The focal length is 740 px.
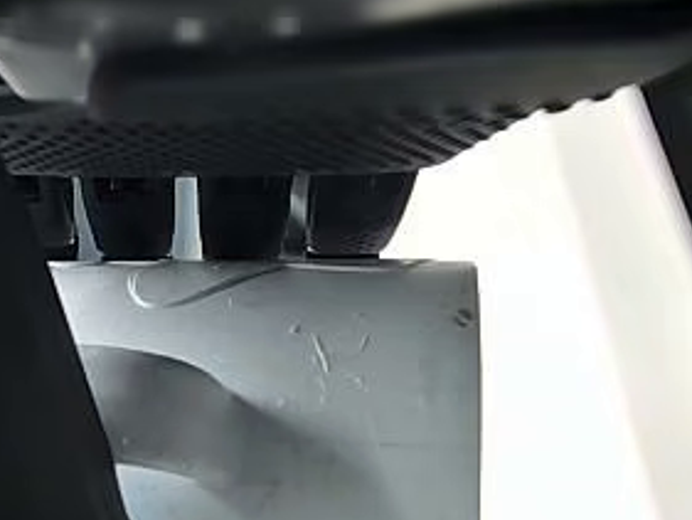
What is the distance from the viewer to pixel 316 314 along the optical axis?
107 mm

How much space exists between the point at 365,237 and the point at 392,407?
2.9 centimetres

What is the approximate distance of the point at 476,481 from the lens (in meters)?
0.098

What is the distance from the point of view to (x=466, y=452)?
100 mm

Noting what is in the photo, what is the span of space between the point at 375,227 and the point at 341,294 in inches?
0.55

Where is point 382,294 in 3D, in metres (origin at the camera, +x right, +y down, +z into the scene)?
(0.005, 0.005, 0.110)

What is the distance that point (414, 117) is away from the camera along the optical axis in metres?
0.066

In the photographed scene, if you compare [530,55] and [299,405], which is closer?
[530,55]

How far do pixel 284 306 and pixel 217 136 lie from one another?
4.2 cm

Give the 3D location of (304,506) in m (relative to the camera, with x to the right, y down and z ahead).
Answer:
(-0.005, 0.033, 0.097)

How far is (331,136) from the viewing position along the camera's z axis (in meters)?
0.071

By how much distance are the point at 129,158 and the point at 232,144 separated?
1.1 cm

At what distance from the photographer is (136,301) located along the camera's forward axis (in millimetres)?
105

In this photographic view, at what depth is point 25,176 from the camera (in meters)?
0.081

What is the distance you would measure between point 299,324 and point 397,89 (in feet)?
0.173

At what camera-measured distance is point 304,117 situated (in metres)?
0.064

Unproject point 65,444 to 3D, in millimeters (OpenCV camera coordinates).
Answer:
(-23, 15, 57)

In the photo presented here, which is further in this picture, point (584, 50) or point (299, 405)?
point (299, 405)

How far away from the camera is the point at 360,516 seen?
9.7 cm

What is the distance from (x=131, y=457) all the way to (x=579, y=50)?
6.2 cm
